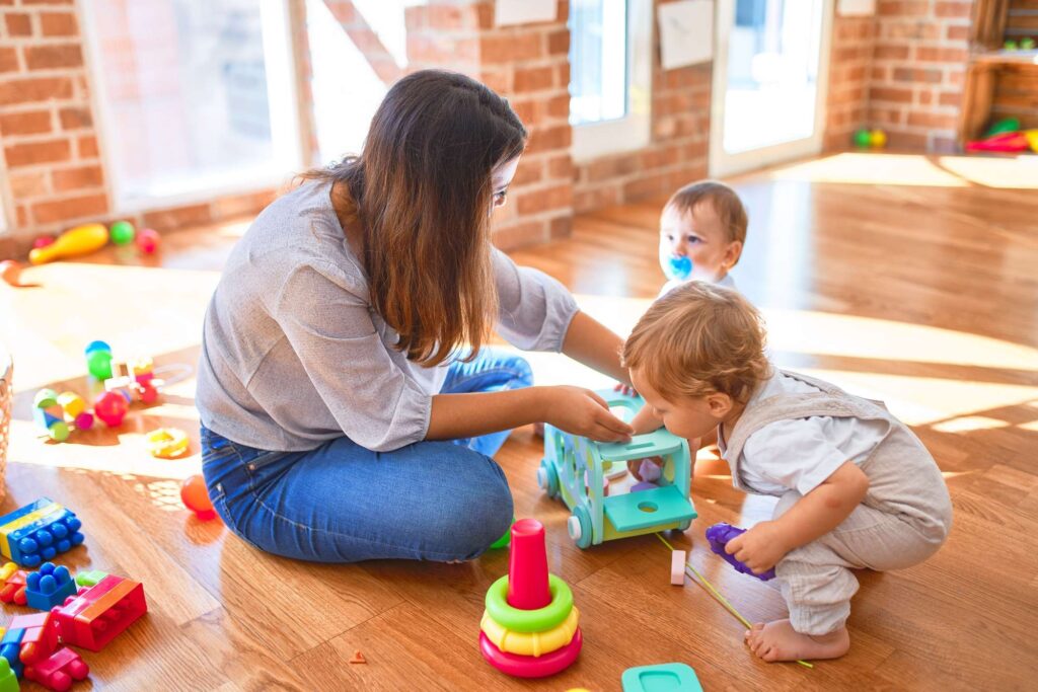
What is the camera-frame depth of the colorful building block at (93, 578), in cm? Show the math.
Edge pixels: (74, 576), (108, 574)
Actual span parallel to the image plane ≈ 4.6 cm
Span in pixels = √((108 - 74)² + (576 - 574)²) = 34 px
Focal length ≈ 980 px
Depth = focal length · actual span / span in pixels = 980 · 4.6 / 34 = 132.6 cm
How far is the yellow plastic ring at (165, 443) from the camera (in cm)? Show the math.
Edge pixels: (146, 443), (189, 443)
Actual span parallel to the image plane ≈ 7.7 cm
Span in pixels = 189 - 146 = 43 px
Depth = focal length · actual span / span in pixels = 980 · 7.7 / 43 = 175.5 cm
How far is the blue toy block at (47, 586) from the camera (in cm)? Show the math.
Edge pixels: (24, 590), (77, 590)
Actual span parallel to the image plane ≈ 7.0 cm
Span in pixels = 77 - 24 = 53 px
Depth = focal length · actual span / span in pixels = 980 · 7.0 / 53 = 129.4 cm
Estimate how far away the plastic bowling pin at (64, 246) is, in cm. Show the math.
Edge pixels: (28, 255), (109, 233)
Actual span parallel to the image plane ≈ 24.2 cm
Span in pixels = √((109 - 28)² + (255 - 233)²) = 84 px
Depth = focal length · actual span / span in pixels = 980 · 24.2 / 84 = 282.3 cm
